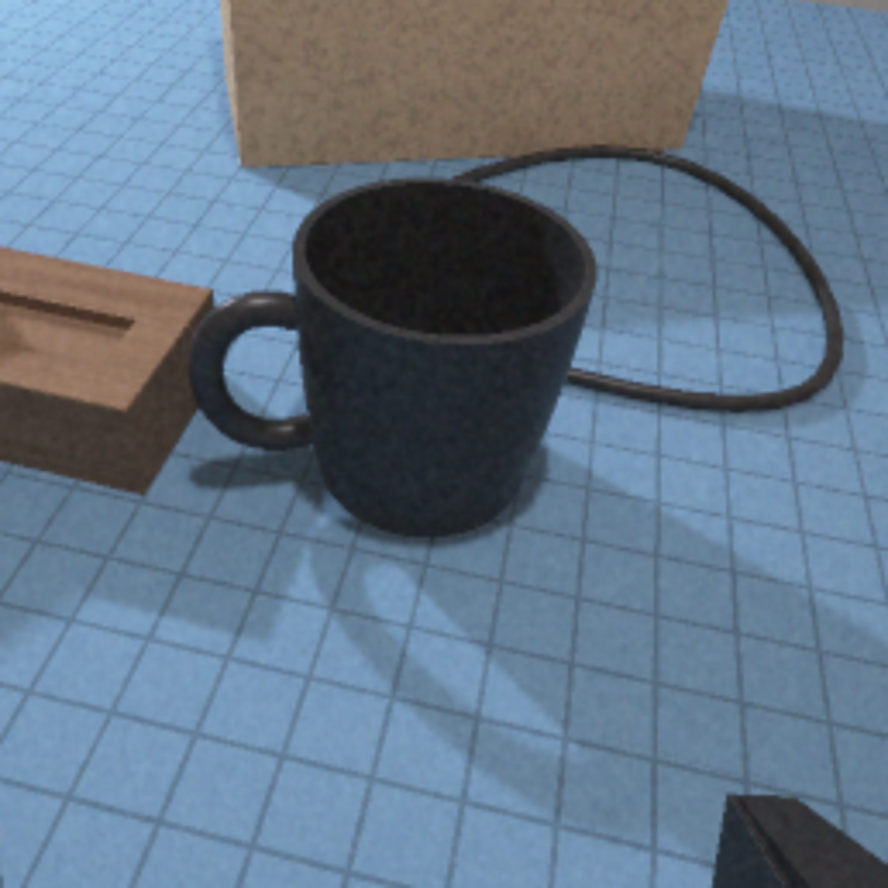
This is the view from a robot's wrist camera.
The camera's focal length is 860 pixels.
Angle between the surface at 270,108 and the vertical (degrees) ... 0
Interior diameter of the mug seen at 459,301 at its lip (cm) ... 7.5
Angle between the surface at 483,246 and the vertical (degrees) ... 2
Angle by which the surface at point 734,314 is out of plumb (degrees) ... 90
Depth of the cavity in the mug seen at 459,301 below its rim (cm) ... 7.8
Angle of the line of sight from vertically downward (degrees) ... 46
